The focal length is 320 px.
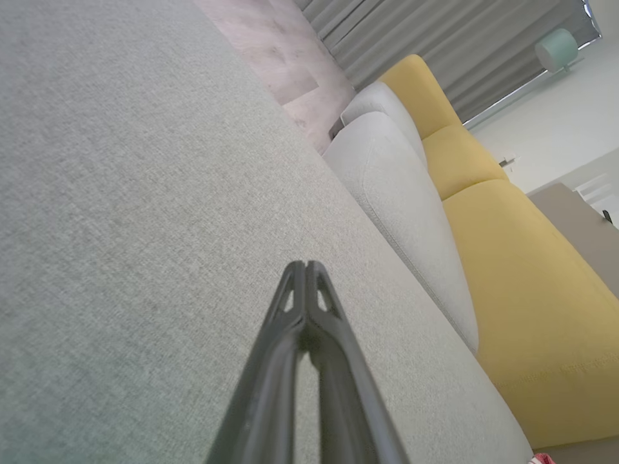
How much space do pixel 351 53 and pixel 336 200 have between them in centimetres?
342.0

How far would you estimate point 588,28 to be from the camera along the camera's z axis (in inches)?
108.71

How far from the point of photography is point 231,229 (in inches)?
7.72

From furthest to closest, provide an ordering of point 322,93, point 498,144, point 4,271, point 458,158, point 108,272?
point 498,144, point 322,93, point 458,158, point 108,272, point 4,271

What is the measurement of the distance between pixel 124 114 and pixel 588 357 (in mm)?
939

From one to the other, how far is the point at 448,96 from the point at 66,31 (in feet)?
12.053

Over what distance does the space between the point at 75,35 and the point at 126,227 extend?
0.132 meters

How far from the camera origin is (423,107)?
2.579m

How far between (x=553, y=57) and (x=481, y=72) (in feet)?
2.278

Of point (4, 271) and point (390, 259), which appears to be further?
point (390, 259)

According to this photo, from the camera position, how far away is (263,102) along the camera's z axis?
35.0 centimetres

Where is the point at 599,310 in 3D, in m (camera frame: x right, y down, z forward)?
(0.695, 0.189, 0.731)

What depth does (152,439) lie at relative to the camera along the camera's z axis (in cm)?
11.4

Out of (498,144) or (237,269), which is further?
(498,144)

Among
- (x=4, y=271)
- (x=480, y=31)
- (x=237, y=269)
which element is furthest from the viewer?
(x=480, y=31)

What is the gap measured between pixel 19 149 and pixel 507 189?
1.645 metres

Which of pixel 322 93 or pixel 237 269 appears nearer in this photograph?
pixel 237 269

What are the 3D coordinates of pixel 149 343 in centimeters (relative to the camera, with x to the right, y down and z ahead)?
(-6.8, 4.7, 12.9)

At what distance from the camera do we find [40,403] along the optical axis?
0.312 feet

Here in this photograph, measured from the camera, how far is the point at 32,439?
9.0cm

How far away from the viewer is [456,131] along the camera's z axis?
2360 millimetres

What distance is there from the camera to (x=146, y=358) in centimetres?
12.6

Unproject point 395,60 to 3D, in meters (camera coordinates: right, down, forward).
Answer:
(0.860, -1.716, 3.205)
